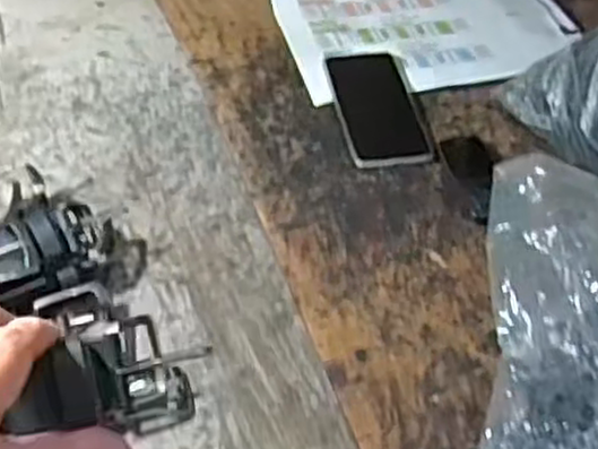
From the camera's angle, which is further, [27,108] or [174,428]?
[27,108]

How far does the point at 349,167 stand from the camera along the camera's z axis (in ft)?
2.55

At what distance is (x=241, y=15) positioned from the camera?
959mm

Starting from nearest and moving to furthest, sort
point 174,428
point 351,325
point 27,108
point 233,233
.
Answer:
1. point 174,428
2. point 351,325
3. point 233,233
4. point 27,108

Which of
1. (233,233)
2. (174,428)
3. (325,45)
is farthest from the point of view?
(325,45)

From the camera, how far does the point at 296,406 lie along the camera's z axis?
59.5cm

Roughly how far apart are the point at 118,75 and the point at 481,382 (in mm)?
489

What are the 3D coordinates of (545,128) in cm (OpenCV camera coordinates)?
(23.9, -9.3, 79.5)

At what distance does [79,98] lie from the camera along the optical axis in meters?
0.84

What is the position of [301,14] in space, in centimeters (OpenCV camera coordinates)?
(0.3, -24.0, 94.4)

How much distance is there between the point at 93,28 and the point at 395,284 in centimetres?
47.1

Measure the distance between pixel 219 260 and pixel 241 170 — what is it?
0.11 m

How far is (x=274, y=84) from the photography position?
870 millimetres

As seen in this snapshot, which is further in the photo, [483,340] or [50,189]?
[50,189]

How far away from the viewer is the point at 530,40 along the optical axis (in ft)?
3.06

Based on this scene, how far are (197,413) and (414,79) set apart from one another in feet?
1.46

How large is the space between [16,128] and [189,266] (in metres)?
0.24

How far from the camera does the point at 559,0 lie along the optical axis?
1037 millimetres

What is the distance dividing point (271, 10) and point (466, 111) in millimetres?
263

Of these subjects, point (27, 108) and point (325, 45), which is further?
point (325, 45)

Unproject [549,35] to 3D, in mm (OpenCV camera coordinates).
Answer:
(289, -217, 939)

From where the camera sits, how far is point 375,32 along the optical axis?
0.94 m

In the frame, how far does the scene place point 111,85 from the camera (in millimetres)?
855
